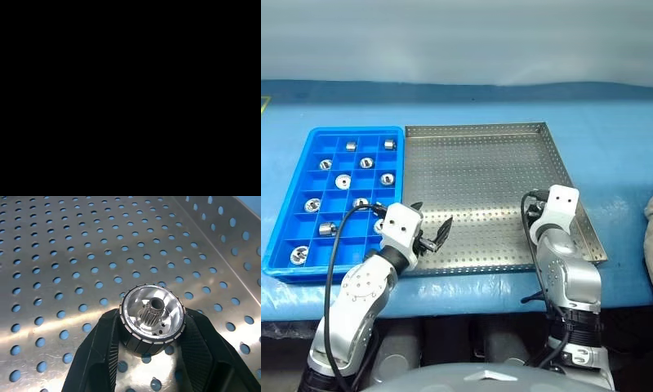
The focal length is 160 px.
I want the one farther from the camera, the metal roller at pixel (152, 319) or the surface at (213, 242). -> The surface at (213, 242).
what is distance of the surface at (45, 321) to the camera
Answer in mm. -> Approx. 109 mm.
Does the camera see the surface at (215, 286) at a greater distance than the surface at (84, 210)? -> No.
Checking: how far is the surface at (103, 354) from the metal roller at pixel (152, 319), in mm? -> Approx. 32 mm.
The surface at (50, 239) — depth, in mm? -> Approx. 152 mm.
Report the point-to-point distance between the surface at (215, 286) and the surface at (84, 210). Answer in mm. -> Approx. 153 mm.
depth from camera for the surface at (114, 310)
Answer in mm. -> Approx. 93 mm.
